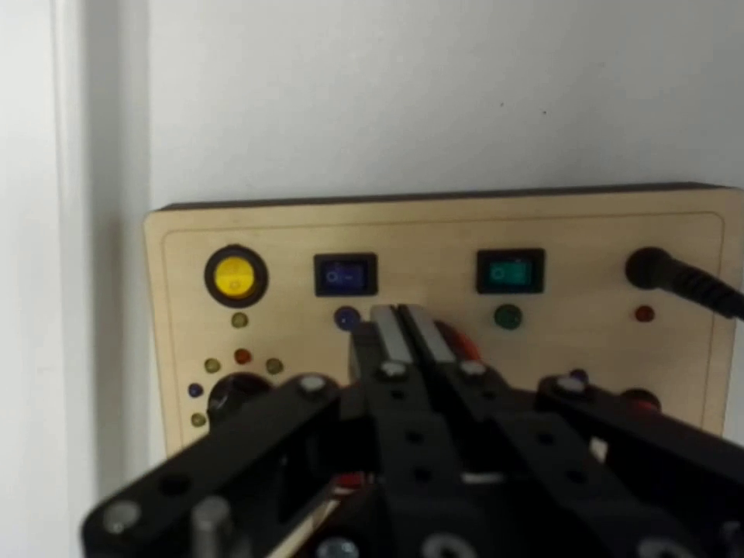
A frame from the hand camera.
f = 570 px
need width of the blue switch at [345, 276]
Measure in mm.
Around 14 mm across.
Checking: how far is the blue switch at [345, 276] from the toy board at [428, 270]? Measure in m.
0.027 m
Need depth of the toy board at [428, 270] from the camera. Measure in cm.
About 18.7 cm.
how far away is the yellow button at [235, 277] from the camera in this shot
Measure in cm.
Depth: 19.5 cm.
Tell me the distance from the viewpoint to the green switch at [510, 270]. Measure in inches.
The camera is 7.2 in from the green switch at [510, 270].
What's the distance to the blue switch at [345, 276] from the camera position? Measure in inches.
7.5 in or so.
